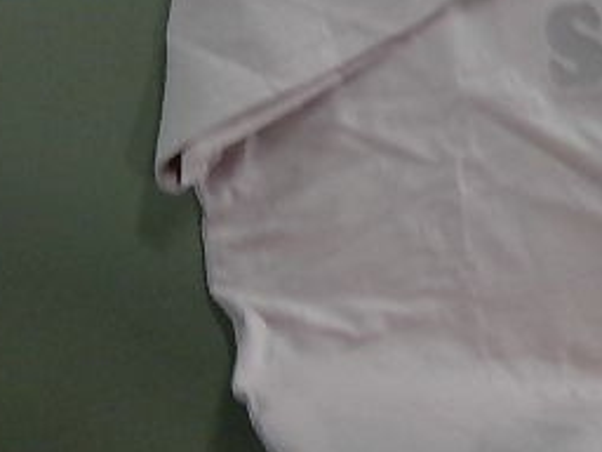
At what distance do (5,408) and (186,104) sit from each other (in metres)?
0.133

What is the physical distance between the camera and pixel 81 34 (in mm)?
452

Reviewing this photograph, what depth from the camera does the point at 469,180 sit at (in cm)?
43.7

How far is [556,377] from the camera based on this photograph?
427mm

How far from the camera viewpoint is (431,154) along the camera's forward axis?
0.438m

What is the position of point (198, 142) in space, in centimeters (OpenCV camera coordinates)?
(-4.0, -3.3, 44.3)

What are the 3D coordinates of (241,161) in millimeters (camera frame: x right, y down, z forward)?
(-23, -26, 442)

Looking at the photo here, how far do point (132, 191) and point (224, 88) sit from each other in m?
0.054

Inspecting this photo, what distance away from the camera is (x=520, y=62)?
17.36 inches

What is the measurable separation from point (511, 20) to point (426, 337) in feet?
0.443

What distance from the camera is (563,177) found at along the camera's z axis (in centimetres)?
43.5

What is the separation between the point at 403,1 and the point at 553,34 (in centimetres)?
6.4

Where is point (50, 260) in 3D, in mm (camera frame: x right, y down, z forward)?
(-95, 12, 441)

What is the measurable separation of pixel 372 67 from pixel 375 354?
0.377 ft

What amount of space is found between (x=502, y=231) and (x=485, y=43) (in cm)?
7.8

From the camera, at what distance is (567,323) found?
0.430m

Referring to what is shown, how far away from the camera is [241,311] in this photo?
0.435 m

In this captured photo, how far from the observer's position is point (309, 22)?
44.7cm
